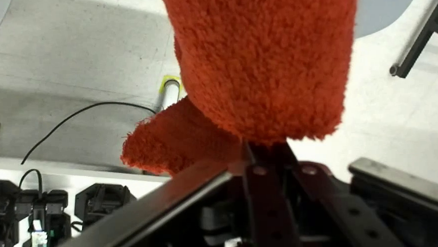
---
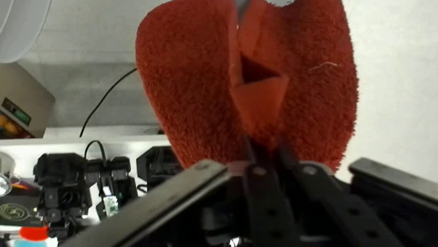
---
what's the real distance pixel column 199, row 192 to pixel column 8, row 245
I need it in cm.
123 cm
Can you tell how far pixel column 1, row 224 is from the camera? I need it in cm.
98 cm
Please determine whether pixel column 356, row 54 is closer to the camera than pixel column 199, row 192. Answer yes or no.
No
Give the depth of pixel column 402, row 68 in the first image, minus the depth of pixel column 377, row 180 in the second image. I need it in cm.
136 cm
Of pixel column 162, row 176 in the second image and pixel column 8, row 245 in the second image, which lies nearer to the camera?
Pixel column 162, row 176 in the second image
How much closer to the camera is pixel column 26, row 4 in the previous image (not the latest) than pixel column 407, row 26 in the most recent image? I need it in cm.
27 cm
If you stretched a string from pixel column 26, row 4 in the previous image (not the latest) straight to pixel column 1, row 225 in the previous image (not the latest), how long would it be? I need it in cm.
77 cm
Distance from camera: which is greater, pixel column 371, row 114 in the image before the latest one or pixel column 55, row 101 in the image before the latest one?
Pixel column 371, row 114 in the image before the latest one
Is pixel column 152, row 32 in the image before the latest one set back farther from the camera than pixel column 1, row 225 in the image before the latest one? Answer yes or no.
Yes
